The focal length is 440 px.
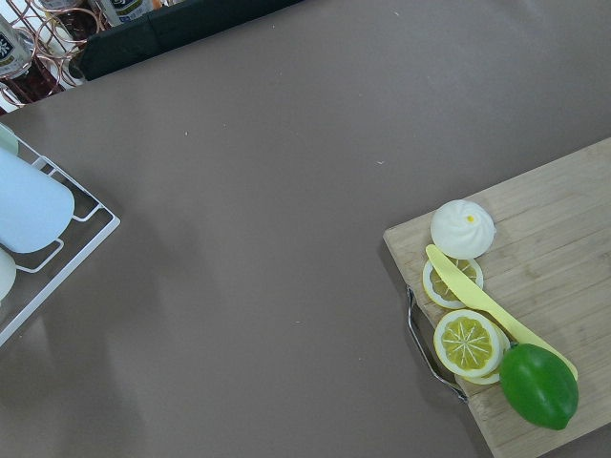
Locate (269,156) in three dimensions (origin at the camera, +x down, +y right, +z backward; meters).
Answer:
(-0.085, -0.041, -0.503)

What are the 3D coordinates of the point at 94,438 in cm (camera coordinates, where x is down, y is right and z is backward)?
(19.2, -19.6, -41.0)

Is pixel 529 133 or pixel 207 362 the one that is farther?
pixel 529 133

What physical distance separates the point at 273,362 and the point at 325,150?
0.774 ft

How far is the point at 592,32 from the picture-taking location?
53.4cm

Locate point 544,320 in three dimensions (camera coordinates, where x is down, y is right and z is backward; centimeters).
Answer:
(8.1, 21.9, -40.8)

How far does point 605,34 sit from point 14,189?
0.656 meters

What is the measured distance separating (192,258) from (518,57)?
0.445m

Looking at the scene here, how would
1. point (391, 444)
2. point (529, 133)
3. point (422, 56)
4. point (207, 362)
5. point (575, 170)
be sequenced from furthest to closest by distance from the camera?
point (422, 56), point (529, 133), point (575, 170), point (207, 362), point (391, 444)

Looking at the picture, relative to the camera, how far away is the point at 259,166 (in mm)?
499

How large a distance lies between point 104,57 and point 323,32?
0.272 meters

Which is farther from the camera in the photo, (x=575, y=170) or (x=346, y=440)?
(x=575, y=170)

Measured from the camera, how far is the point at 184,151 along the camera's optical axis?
0.512m

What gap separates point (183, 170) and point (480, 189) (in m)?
0.327

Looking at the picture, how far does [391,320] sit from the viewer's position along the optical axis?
431mm

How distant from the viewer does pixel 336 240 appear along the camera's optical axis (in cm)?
46.3

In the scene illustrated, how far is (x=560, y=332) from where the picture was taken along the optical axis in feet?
1.322

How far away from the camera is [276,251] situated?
46.3 centimetres

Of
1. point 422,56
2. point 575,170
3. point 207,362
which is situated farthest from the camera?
point 422,56

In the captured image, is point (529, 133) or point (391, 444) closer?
point (391, 444)

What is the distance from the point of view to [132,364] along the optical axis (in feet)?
1.416

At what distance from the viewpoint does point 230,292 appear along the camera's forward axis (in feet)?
1.478

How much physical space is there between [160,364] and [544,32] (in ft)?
1.898
